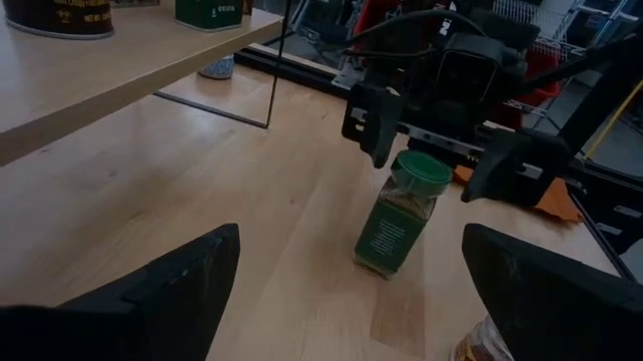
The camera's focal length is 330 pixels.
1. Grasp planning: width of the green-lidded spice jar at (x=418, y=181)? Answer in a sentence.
My estimate is 1.6 inches.
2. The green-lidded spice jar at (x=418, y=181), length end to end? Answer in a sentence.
It's 4.3 inches long.
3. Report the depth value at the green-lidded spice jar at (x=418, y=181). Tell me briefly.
9.2 inches from the camera.
